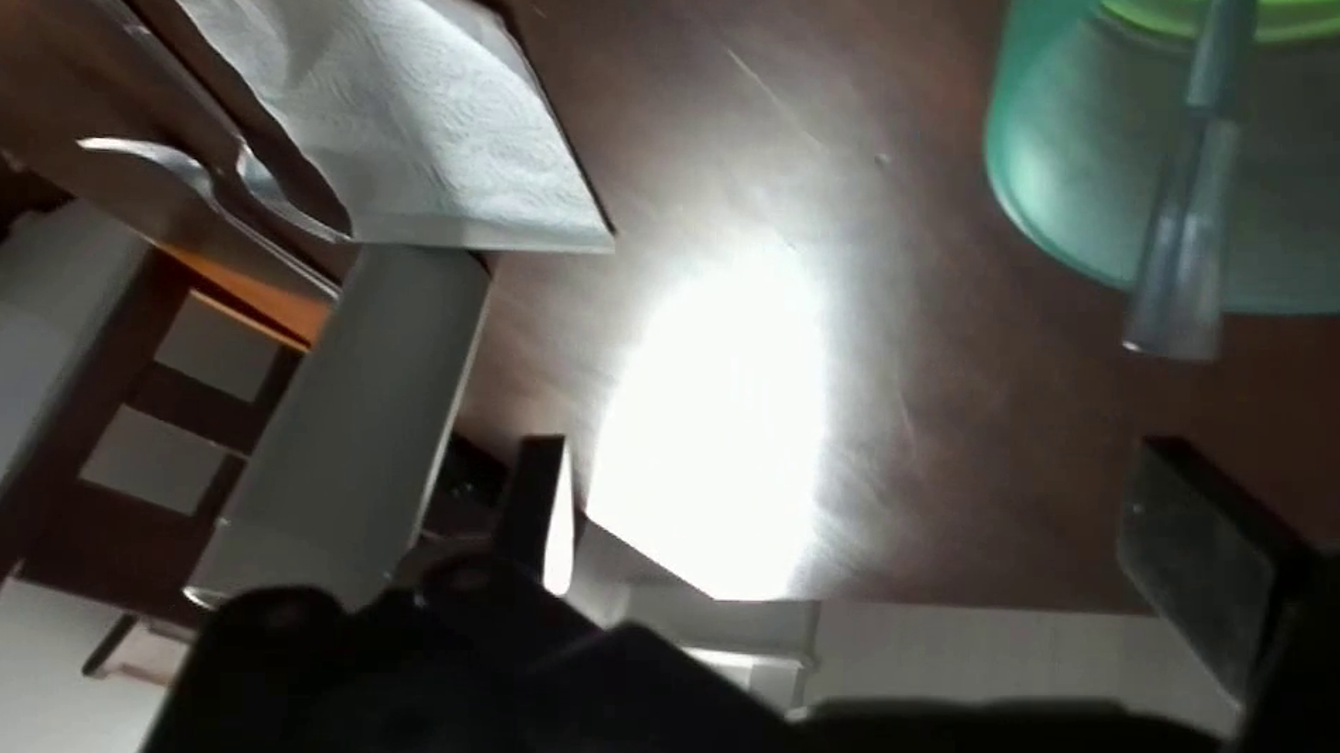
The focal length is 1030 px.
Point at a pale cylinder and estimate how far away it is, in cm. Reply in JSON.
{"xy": [354, 432], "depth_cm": 49.4}
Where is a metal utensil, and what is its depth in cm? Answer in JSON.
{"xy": [1194, 220], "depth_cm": 19.3}
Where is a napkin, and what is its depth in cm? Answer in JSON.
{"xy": [411, 107], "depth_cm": 44.5}
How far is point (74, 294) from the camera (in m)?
2.047
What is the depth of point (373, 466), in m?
0.491
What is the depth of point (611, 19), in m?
0.372
